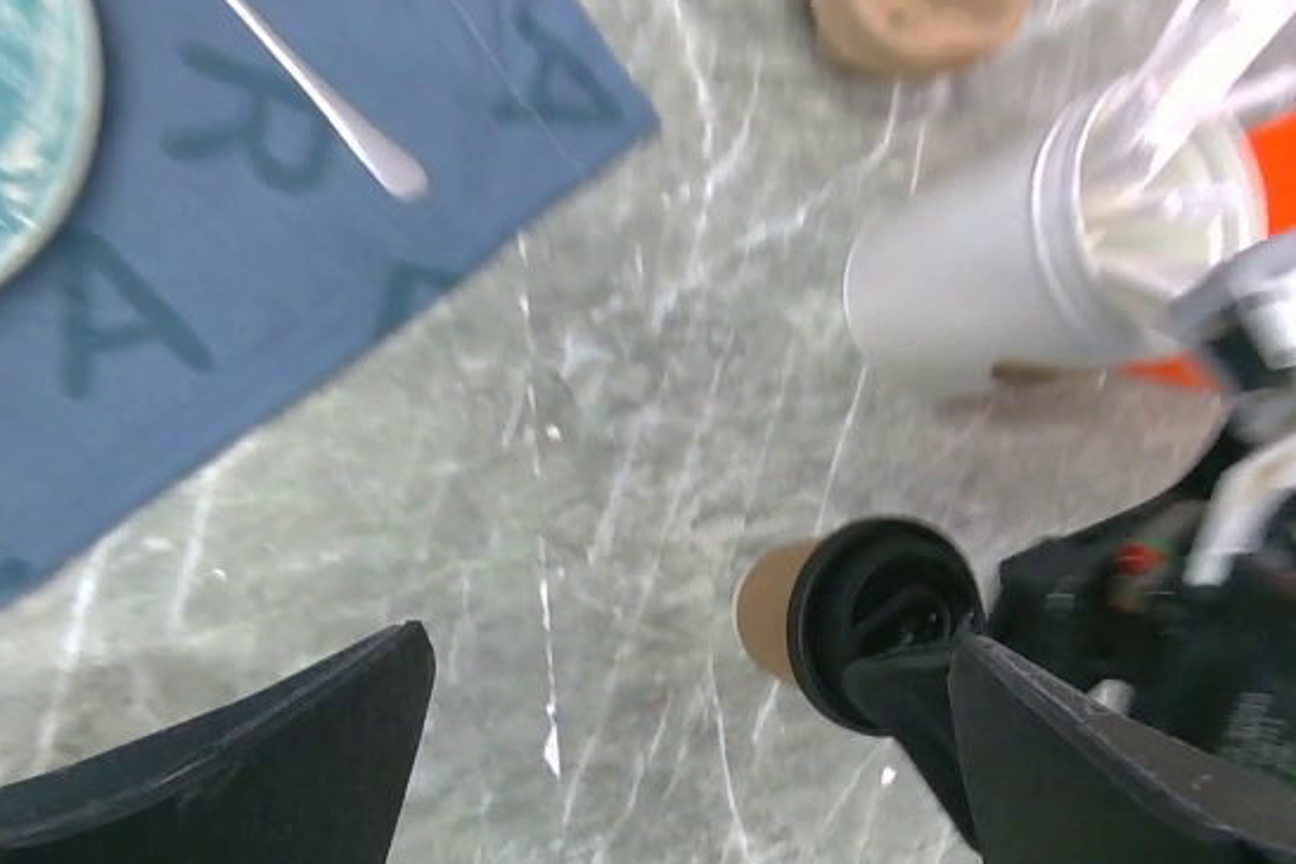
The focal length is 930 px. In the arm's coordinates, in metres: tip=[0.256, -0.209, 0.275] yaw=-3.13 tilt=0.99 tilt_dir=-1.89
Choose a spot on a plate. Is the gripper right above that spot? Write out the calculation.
Plate: pixel (34, 34)
Going straight down, the gripper lands at: (425, 600)
Offset right in the image ≈ -0.137 m
Offset up in the image ≈ 0.191 m
Image right, in the arm's axes = (cos(yaw), sin(yaw)) = (cos(-3.13), sin(-3.13)) = (-1.000, -0.012)
Image up, in the arm's axes = (-sin(yaw), cos(yaw)) = (0.012, -1.000)
Move = offset right × image right + offset up × image up = -0.137 × (-1.000, -0.012) + 0.191 × (0.012, -1.000) = (0.139, -0.189) m
Goal = tip + move = (0.256, -0.209) + (0.139, -0.189) = (0.395, -0.398) m
Length of the move = √(0.139² + (-0.189)²) = 0.235 m
Lined up (within 0.02 m)? 0.235 ≥ 0.02, so no
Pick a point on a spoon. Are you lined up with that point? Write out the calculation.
Spoon: pixel (399, 171)
Going straight down, the gripper lands at: (425, 600)
Offset right in the image ≈ -0.017 m
Offset up in the image ≈ 0.175 m
Image right, in the arm's axes = (cos(yaw), sin(yaw)) = (cos(-3.13), sin(-3.13)) = (-1.000, -0.012)
Image up, in the arm's axes = (-sin(yaw), cos(yaw)) = (0.012, -1.000)
Move = offset right × image right + offset up × image up = -0.017 × (-1.000, -0.012) + 0.175 × (0.012, -1.000) = (0.019, -0.175) m
Goal = tip + move = (0.256, -0.209) + (0.019, -0.175) = (0.275, -0.384) m
Length of the move = √(0.019² + (-0.175)²) = 0.176 m
Lined up (within 0.02 m)? 0.176 ≥ 0.02, so no
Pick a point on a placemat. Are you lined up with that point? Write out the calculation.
Placemat: pixel (231, 263)
Going straight down, the gripper lands at: (425, 600)
Offset right in the image ≈ -0.077 m
Offset up in the image ≈ 0.128 m
Image right, in the arm's axes = (cos(yaw), sin(yaw)) = (cos(-3.13), sin(-3.13)) = (-1.000, -0.012)
Image up, in the arm's axes = (-sin(yaw), cos(yaw)) = (0.012, -1.000)
Move = offset right × image right + offset up × image up = -0.077 × (-1.000, -0.012) + 0.128 × (0.012, -1.000) = (0.079, -0.127) m
Goal = tip + move = (0.256, -0.209) + (0.079, -0.127) = (0.335, -0.336) m
Length of the move = √(0.079² + (-0.127)²) = 0.150 m
Lined up (within 0.02 m)? 0.150 ≥ 0.02, so no
